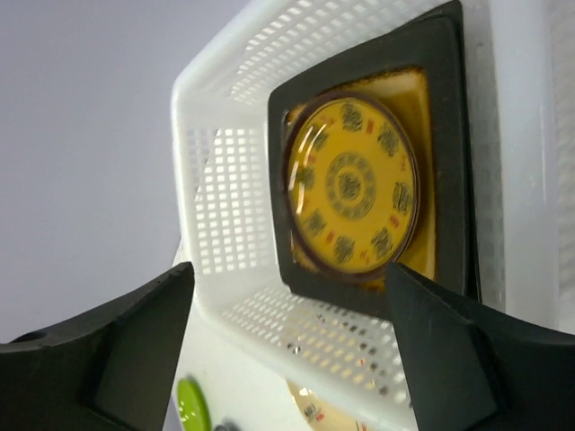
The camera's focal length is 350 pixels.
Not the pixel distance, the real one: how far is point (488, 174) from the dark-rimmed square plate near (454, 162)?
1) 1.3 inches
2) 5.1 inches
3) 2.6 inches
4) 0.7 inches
1
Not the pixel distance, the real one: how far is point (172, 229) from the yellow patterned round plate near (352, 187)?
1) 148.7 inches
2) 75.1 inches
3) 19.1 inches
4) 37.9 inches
3
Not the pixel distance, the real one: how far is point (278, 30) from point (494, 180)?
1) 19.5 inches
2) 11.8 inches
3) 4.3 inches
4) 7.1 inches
4
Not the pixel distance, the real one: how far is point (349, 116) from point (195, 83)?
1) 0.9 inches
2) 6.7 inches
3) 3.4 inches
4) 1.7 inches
2
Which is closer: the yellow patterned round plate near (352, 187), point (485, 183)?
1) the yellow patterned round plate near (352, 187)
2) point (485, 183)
2
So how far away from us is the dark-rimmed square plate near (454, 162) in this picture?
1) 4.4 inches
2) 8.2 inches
2
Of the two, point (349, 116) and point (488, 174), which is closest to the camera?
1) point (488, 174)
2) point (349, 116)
1
